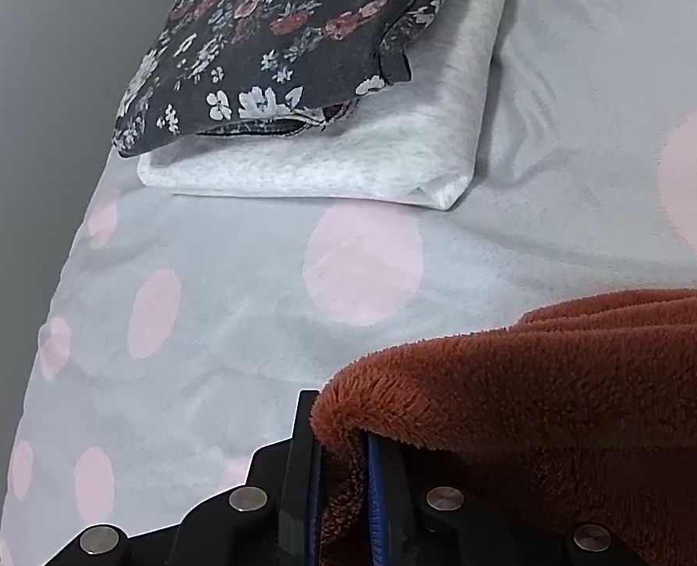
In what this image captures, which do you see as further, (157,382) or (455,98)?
(157,382)

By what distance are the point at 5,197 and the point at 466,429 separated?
1133 mm

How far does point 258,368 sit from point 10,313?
98.9 cm

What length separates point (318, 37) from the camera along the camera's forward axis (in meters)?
0.188

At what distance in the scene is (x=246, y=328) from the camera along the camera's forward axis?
0.243 meters

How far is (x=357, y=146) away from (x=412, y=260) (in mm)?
53

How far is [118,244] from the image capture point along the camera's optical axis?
0.375 meters

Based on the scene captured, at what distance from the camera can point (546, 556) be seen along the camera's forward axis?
6.4cm

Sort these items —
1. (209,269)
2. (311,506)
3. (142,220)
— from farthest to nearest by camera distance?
1. (142,220)
2. (209,269)
3. (311,506)

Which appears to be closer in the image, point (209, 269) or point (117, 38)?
point (209, 269)

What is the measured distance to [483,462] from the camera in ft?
0.306

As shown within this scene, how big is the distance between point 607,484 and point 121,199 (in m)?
0.428

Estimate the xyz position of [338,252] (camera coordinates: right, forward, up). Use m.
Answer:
(-0.005, 0.221, 0.014)

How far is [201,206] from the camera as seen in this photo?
31.0 cm

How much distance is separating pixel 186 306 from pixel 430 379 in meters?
0.227

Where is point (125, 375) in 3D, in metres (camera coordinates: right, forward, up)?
(-0.155, 0.308, -0.065)

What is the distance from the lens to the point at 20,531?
376 mm

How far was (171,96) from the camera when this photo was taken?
0.816ft

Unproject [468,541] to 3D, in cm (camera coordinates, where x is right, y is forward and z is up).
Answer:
(1.8, 6.4, -3.9)

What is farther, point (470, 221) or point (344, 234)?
point (344, 234)

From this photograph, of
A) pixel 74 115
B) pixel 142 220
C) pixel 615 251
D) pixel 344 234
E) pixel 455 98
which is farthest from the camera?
pixel 74 115

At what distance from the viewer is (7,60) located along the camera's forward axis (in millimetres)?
816

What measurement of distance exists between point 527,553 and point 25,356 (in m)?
1.178
